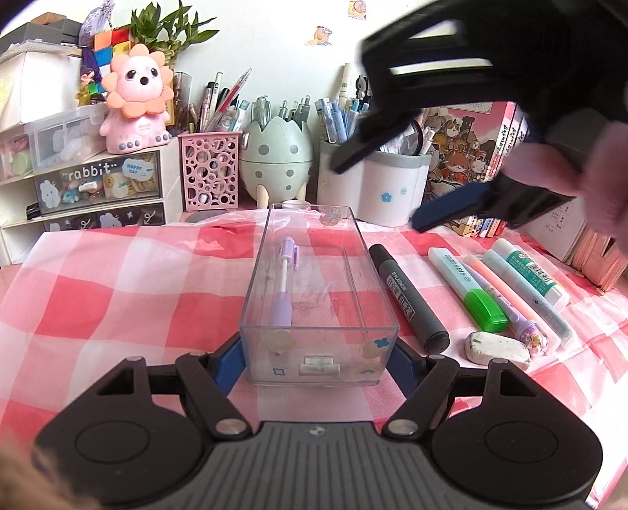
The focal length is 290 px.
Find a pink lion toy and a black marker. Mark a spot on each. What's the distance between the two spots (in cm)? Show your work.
Pink lion toy: at (136, 84), depth ≈ 17.7 cm
Black marker: at (430, 332), depth ≈ 17.1 cm
Gap in the image plane ≈ 30.2 cm
Depth gap = 17.7 - 17.1 = 0.6 cm
Distance = sqrt(gap in the image plane^2 + depth gap^2) = sqrt(30.2^2 + 0.6^2) = 30.2 cm
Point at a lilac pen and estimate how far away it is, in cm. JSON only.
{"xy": [528, 333], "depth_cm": 17.4}
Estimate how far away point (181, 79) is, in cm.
25.2
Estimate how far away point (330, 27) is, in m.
0.303
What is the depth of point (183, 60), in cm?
28.0
